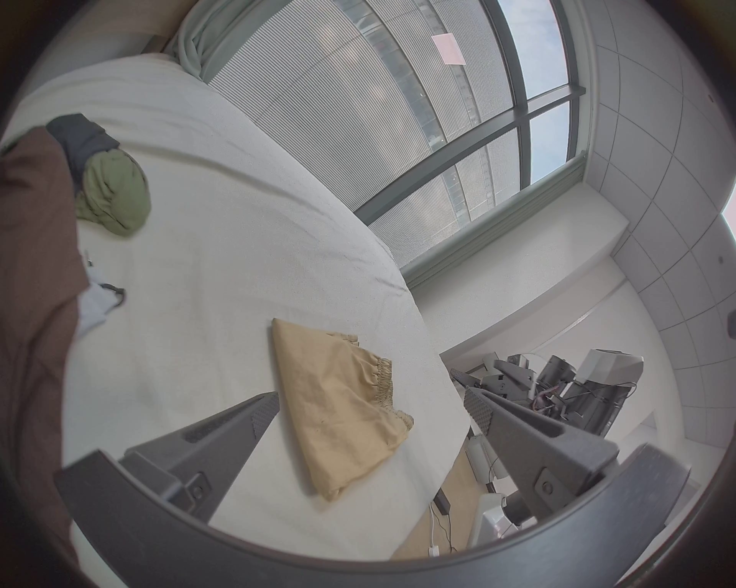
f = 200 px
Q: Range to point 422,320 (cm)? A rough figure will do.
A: About 123 centimeters.
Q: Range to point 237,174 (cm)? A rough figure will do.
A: About 38 centimeters.
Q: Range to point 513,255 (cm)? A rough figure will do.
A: About 176 centimeters.
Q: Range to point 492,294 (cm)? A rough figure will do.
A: About 180 centimeters.
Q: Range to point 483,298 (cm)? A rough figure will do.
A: About 184 centimeters.
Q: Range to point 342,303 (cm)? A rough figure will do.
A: About 51 centimeters.
